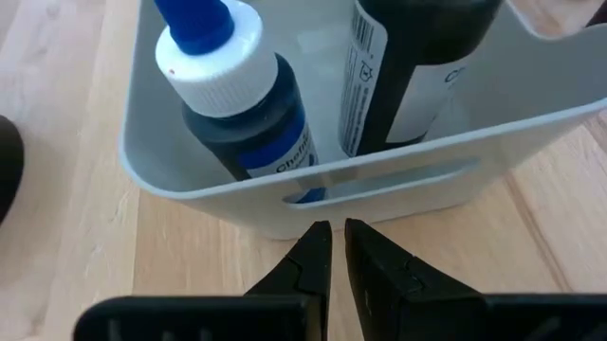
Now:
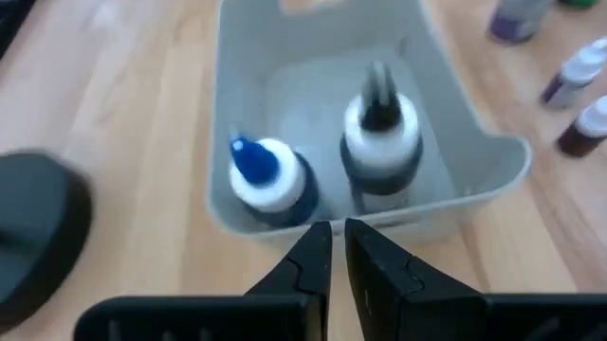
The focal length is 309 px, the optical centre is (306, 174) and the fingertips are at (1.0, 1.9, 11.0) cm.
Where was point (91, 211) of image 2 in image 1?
[23, 162]
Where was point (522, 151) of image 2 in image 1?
out of view
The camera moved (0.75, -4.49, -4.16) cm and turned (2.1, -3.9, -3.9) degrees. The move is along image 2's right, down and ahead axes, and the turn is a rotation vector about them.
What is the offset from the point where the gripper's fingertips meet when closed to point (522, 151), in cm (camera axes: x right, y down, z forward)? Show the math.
In image 1: out of view, so can't triangulate
Estimated depth ~ 12.6 cm
Right of the camera = (x - centre x) * depth / focal length = (522 - 306) * 12.6 / 309 = 8.8 cm
Down from the camera = (y - centre y) * depth / focal length = (151 - 174) * 12.6 / 309 = -0.9 cm
From the fingertips = (right, down, depth) - fingertips = (8.8, -0.9, 12.6) - (1.0, 1.9, 11.0) = (7.8, -2.8, 1.6) cm
Between the fingers? no
